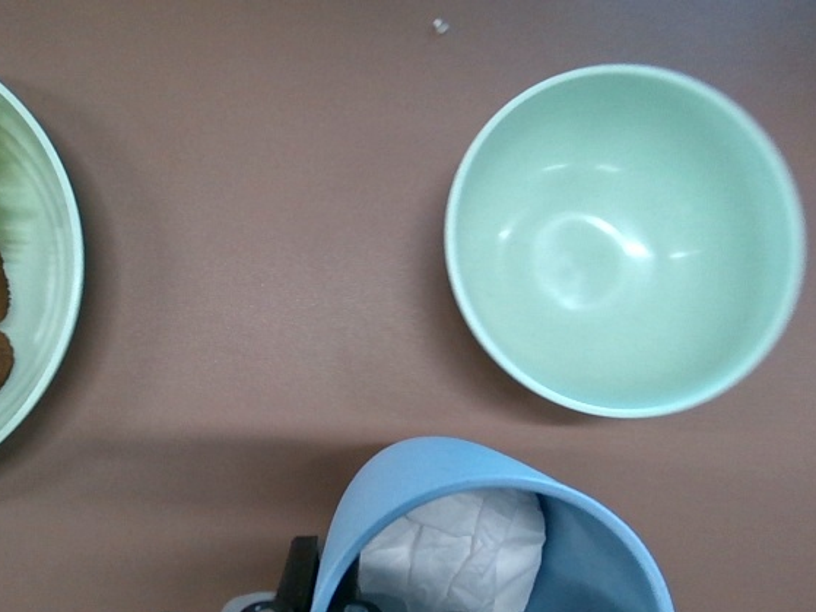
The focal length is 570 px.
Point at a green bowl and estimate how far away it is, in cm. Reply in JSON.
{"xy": [625, 230], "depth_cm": 25.3}
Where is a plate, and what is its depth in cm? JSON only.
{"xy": [35, 208], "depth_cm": 24.8}
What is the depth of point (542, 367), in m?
0.238
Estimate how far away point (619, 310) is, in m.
0.252
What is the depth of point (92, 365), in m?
0.254
